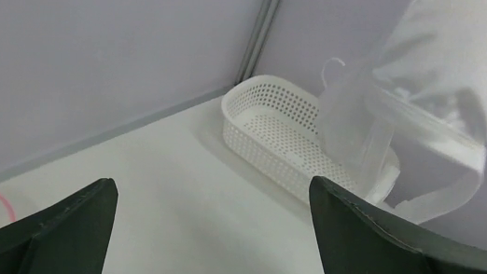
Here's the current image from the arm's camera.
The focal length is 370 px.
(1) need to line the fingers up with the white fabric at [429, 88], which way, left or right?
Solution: Right
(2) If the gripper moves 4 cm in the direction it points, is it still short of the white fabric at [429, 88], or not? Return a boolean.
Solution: True
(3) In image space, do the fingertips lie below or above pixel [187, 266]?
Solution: Above
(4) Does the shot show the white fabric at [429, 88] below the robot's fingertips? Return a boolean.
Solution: False
